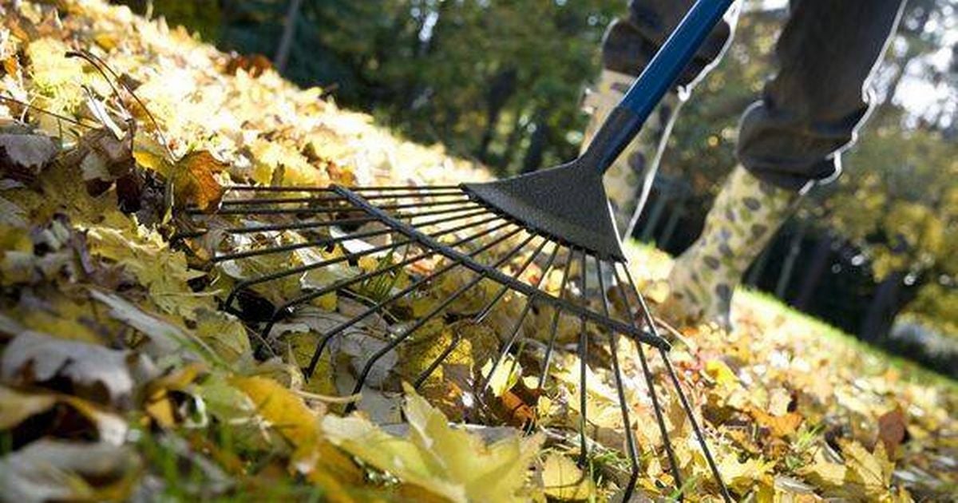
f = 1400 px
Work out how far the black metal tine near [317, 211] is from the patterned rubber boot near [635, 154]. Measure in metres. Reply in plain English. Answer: 0.86 m or so.
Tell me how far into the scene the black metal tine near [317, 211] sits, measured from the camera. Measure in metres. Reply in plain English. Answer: I'd say 1.29 m.
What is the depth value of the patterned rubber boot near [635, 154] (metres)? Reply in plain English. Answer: 2.06 m from the camera.
